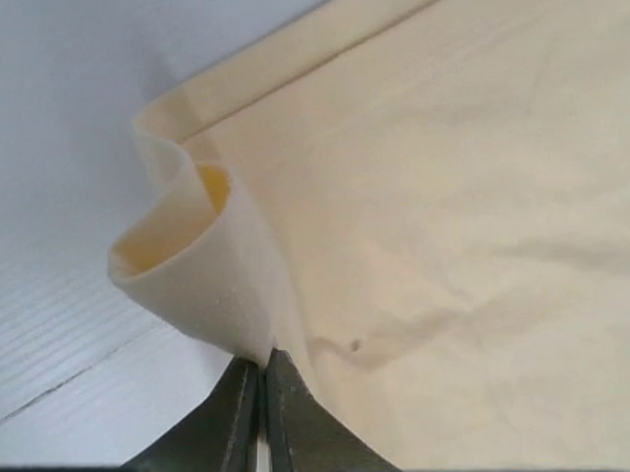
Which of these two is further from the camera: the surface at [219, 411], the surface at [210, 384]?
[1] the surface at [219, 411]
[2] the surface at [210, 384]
2
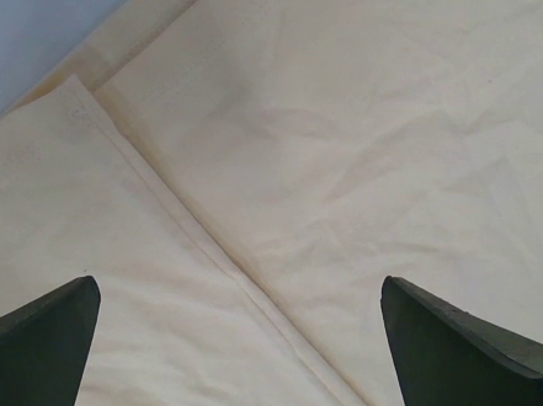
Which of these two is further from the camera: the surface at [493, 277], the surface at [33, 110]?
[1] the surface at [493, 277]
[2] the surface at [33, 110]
1
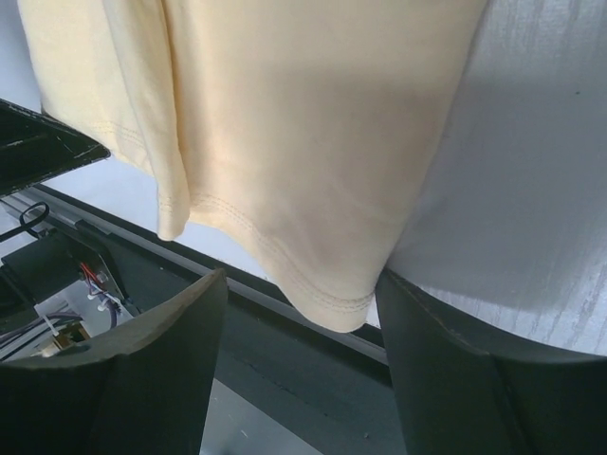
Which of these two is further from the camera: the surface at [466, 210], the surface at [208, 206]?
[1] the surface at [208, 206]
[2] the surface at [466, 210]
1
